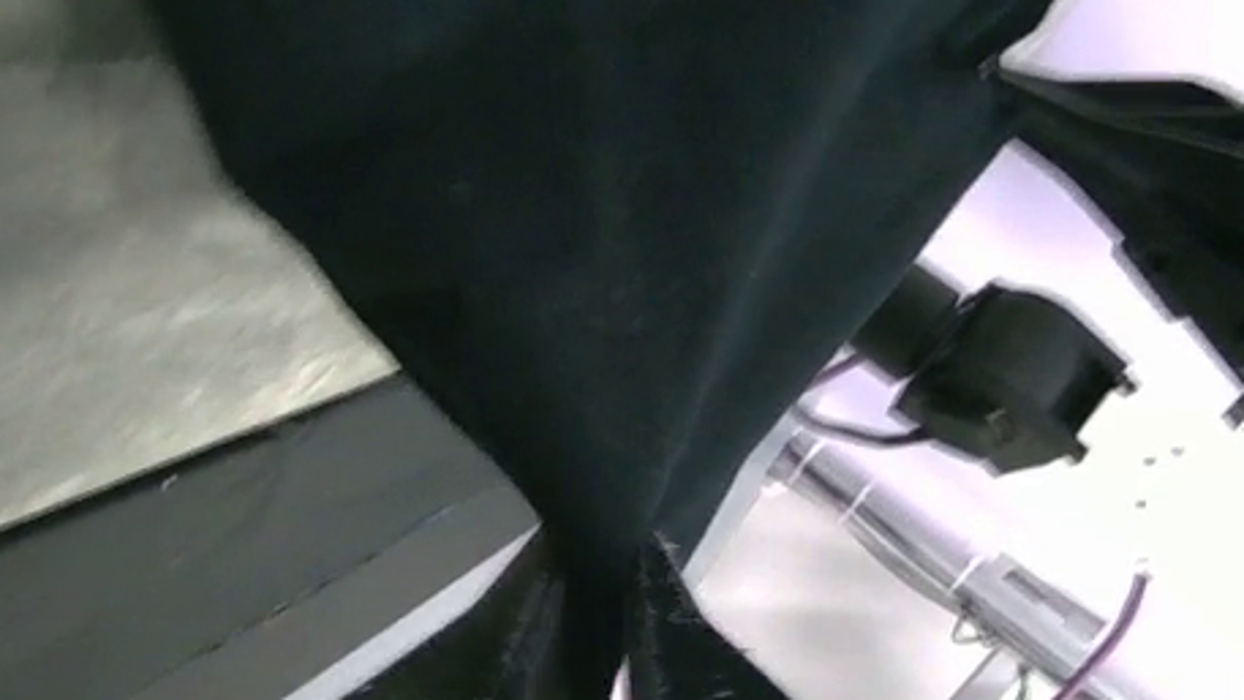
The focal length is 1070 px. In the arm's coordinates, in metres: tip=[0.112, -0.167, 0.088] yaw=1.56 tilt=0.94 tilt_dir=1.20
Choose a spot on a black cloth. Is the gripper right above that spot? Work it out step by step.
Black cloth: at (589, 53)
Spot straight below the gripper: (198, 231)
Error right in the image ≈ 0.076 m
Error up in the image ≈ -0.014 m (as if seen from straight overhead; perspective puts the point's pixel above the landing spot)
Image right, in the arm's axes = (cos(yaw), sin(yaw)) = (cos(1.56), sin(1.56)) = (0.011, 1.000)
Image up, in the arm's axes = (-sin(yaw), cos(yaw)) = (-1.000, 0.011)
Move = error right * image right + error up * image up = 0.076 * (0.011, 1.000) + (-0.014) * (-1.000, 0.011) = (0.015, 0.076) m
Goal = tip + move = (0.112, -0.167) + (0.015, 0.076) = (0.127, -0.091) m
Distance to move = sqrt(0.015^2 + 0.076^2) = 0.077 m
Lined up (within 0.02 m)? 0.077 >= 0.02, so no
